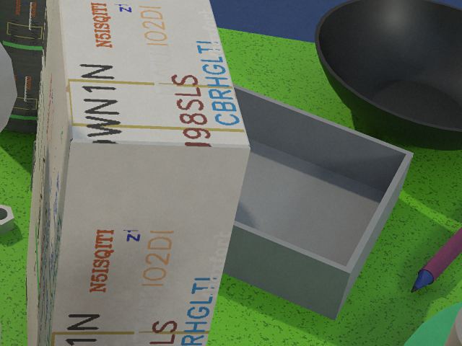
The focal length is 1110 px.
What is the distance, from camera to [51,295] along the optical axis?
416mm

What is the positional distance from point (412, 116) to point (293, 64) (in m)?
0.10

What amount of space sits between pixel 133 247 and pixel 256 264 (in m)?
0.23

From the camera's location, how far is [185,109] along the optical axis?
379 millimetres

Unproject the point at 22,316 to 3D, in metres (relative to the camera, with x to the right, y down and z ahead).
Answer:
(-0.108, 0.075, 0.579)

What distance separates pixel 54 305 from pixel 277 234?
0.895ft

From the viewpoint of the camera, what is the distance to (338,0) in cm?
268.9

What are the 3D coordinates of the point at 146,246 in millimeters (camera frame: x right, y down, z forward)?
(-30, 26, 390)

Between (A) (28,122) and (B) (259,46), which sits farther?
(B) (259,46)

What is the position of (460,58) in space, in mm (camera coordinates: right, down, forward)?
(169, -84, 822)

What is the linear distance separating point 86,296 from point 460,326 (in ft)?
0.51

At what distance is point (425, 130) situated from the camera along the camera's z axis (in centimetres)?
70.2

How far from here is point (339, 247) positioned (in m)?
0.66

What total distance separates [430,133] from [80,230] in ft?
1.22

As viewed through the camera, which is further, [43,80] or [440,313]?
[440,313]

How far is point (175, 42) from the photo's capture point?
0.41m

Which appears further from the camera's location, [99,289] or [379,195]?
[379,195]

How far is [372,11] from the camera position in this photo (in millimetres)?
816

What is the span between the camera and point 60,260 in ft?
1.27

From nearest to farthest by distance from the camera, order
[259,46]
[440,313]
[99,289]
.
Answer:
[99,289], [440,313], [259,46]

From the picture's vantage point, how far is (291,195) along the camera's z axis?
68.9cm

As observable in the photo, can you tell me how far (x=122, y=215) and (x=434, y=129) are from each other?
361 millimetres

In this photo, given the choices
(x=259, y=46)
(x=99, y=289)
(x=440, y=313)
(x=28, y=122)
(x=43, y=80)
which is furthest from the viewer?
(x=259, y=46)
